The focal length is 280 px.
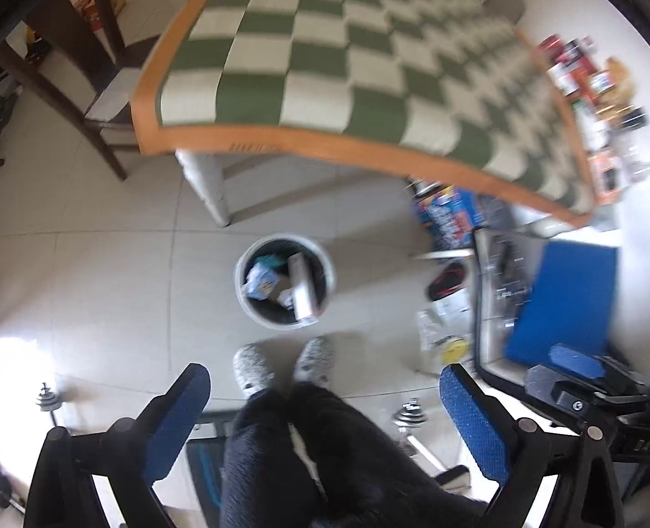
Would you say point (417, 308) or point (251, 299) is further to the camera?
point (417, 308)

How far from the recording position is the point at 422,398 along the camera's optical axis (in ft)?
3.40

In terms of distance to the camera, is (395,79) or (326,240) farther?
(326,240)

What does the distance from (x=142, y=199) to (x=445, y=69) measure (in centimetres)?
101.5

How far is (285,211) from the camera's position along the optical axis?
98.5cm

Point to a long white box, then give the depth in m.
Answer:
[302, 289], 0.697 m

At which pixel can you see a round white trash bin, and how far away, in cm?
(330, 279), 72.8 cm

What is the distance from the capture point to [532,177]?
0.36 m

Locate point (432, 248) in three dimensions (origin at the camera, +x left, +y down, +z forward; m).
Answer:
(-0.455, -0.072, 1.121)

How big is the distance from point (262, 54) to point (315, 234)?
76.3cm

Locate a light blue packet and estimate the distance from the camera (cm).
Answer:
(261, 282), 64.7 cm

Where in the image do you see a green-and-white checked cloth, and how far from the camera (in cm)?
(321,57), 27.0 cm

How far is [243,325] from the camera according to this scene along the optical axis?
90.5cm

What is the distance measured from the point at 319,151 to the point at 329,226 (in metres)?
0.69

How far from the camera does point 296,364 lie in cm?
92.9

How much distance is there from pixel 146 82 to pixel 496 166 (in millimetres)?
477

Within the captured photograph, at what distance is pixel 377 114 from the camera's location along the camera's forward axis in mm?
283

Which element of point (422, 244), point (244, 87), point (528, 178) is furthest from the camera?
point (422, 244)

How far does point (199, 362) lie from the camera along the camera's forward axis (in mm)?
851

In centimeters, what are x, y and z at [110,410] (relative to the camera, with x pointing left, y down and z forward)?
(83.5, 54.7, 72.6)

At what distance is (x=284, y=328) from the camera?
681 mm
